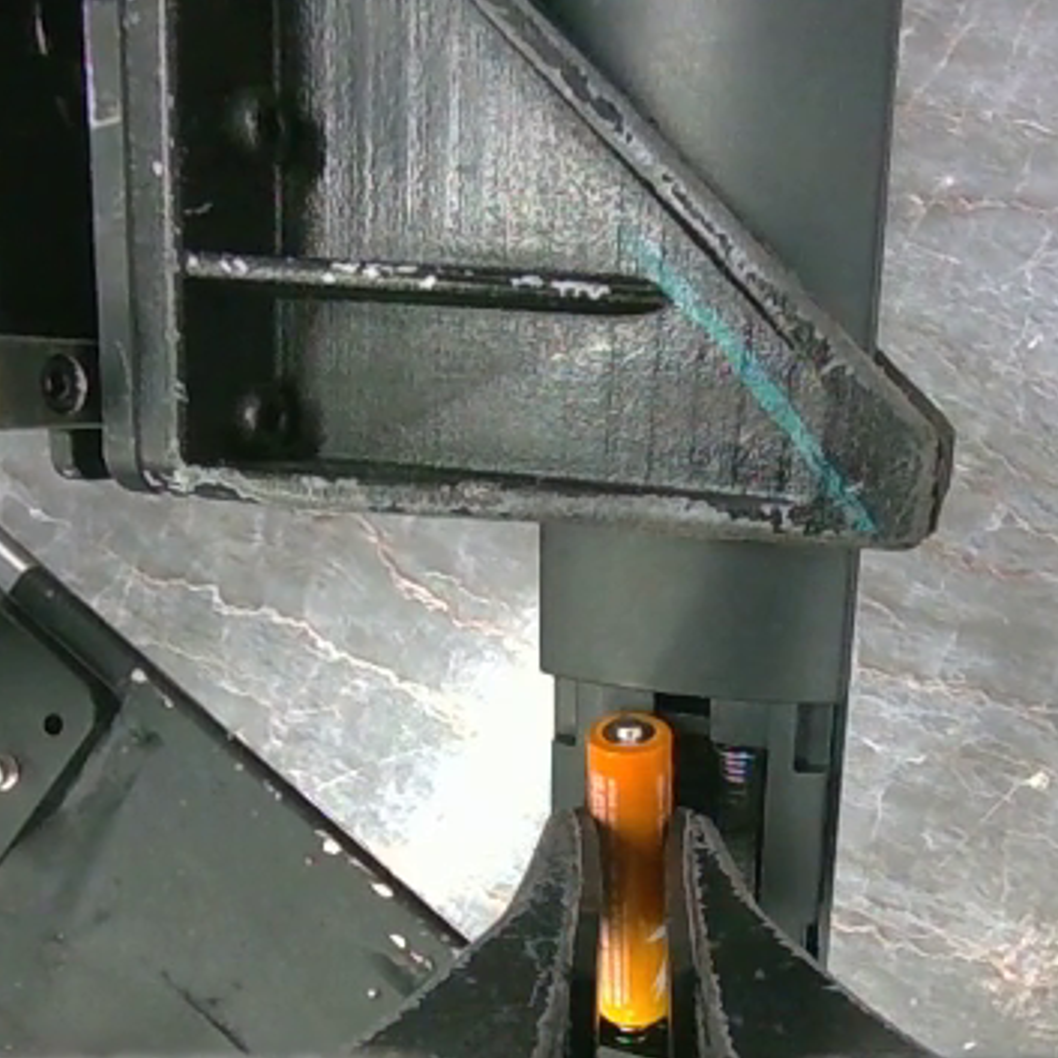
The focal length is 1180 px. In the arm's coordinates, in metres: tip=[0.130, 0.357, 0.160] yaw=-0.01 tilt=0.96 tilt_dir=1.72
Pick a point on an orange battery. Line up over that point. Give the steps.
Orange battery: pixel (630, 765)
Spot straight below the gripper: (633, 843)
Gap right in the picture ≈ 0.003 m
Gap up in the picture ≈ 0.010 m
Picture right, in the arm's axes = (cos(yaw), sin(yaw)) = (cos(-0.01), sin(-0.01)) = (1.000, -0.010)
Picture up, in the arm's axes = (-sin(yaw), cos(yaw)) = (0.010, 1.000)
Move = gap right · picture right + gap up · picture up = 0.003 · (1.000, -0.010) + 0.010 · (0.010, 1.000) = (0.003, 0.010) m
Target = tip + move = (0.130, 0.357) + (0.003, 0.010) = (0.133, 0.367) m
Length of the move = √(0.003² + 0.010²) = 0.010 m
Lined up already (within 0.02 m)? 0.010 < 0.02, so yes
